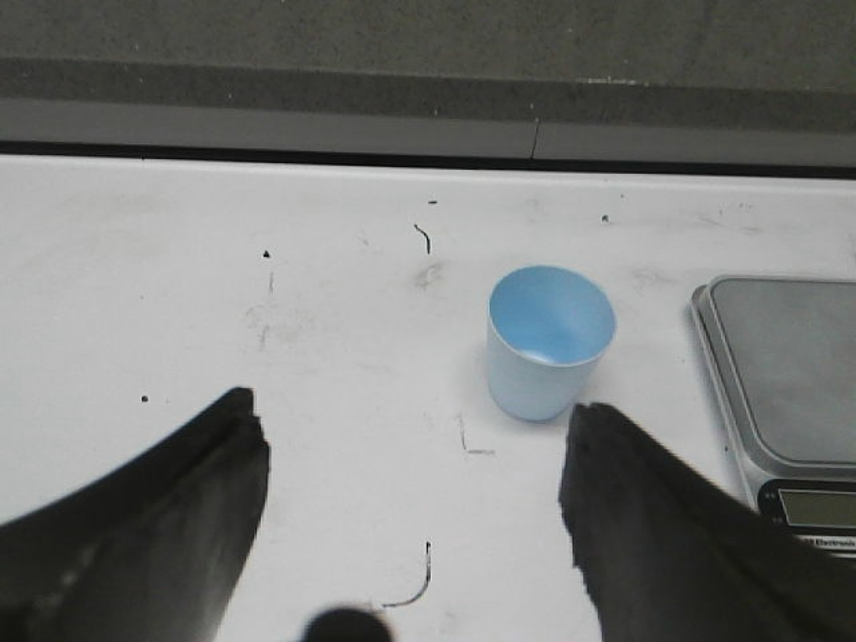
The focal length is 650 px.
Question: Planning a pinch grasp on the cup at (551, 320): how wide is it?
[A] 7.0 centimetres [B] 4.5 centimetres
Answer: A

